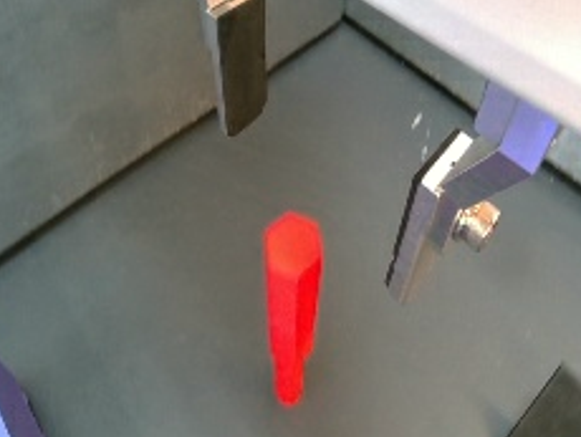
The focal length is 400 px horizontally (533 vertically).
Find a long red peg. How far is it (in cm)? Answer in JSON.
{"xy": [291, 243], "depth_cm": 14.3}
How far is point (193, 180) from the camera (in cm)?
29.6
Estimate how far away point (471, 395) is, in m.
0.227
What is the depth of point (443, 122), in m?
0.335
